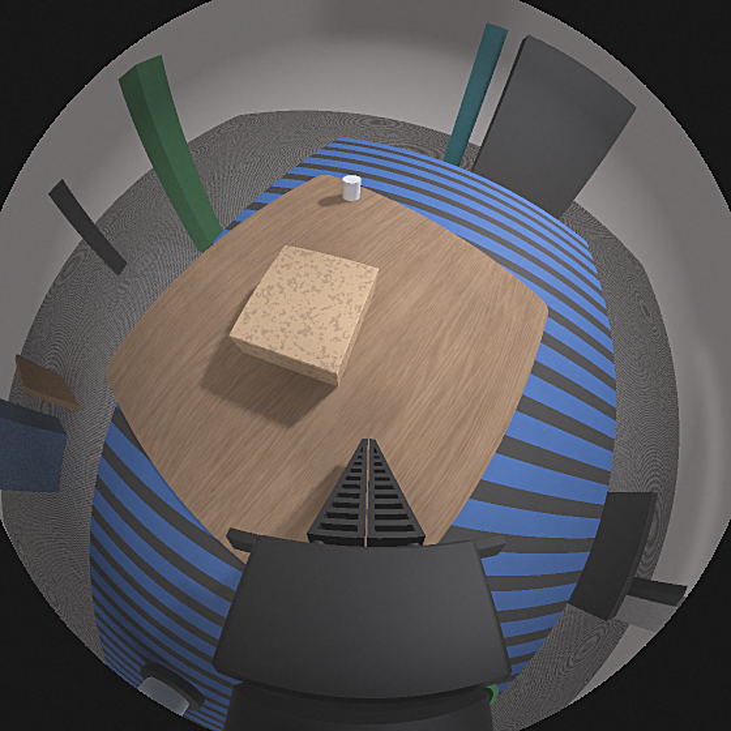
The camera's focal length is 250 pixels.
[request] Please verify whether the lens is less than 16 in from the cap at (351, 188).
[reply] Yes
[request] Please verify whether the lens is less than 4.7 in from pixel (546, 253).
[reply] No
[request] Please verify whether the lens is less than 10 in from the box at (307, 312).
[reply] Yes
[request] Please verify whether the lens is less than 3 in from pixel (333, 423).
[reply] No
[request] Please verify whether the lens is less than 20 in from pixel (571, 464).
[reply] Yes
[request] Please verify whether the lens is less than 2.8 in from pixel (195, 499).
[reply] No
